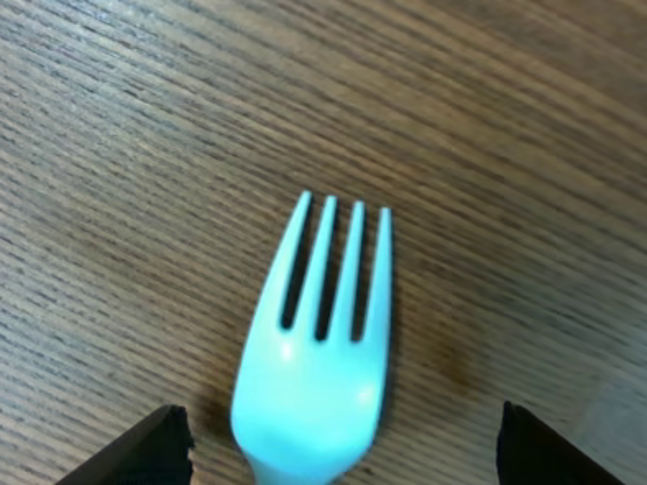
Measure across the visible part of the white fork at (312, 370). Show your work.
Actual size ≈ 2.6 cm
Opposite edges: (243, 356), (383, 386)
Size in the image = √((383 − 243)² + (386 − 356)²) = 143 px
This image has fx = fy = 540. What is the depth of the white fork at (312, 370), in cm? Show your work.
Distance = focal length × actual size / size in the image = 540 × 2.6 / 143 = 9.8 cm
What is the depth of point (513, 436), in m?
0.09
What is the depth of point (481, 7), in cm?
9.3
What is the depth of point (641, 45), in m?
0.10
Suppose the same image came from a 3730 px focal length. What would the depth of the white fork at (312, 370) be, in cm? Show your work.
Distance = focal length × actual size / size in the image = 3730 × 2.6 / 143 = 67.8 cm
